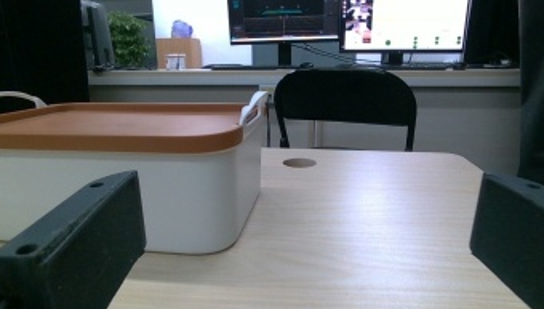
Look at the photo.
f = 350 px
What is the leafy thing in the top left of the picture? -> It is a green plant.
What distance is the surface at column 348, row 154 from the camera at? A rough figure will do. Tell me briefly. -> Close to 56 cm.
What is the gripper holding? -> Nothing, it's empty.
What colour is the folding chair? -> The folding chair is black.
